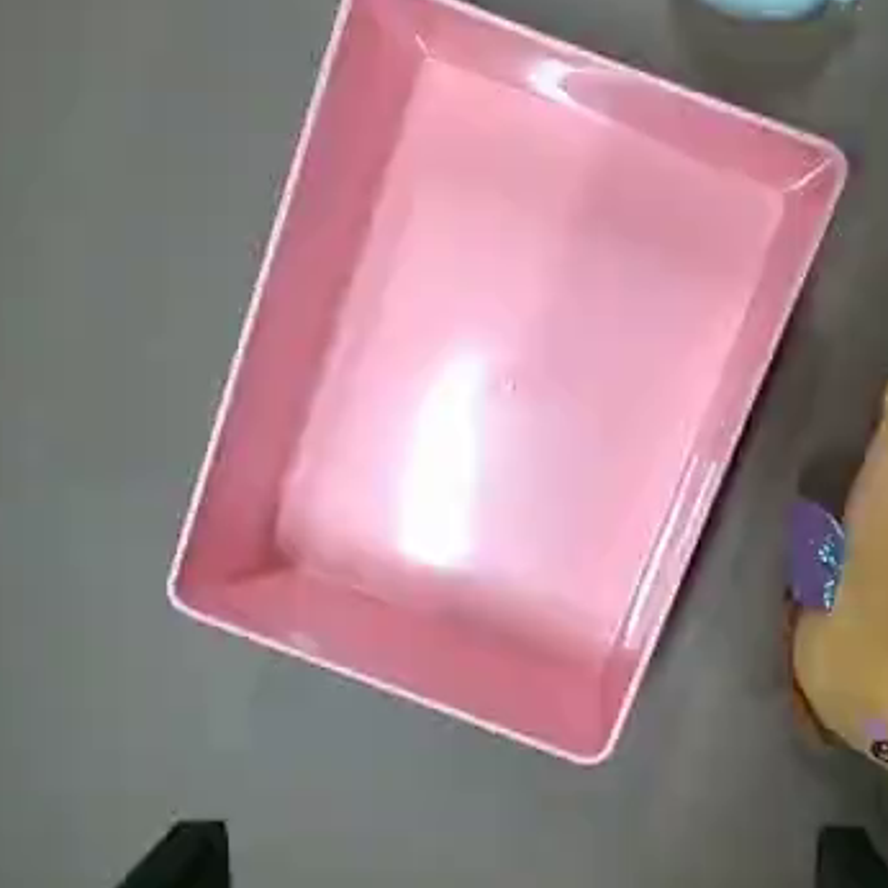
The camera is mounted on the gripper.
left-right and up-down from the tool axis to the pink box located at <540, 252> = 22mm to the left, 146mm up
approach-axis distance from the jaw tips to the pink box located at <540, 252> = 419mm
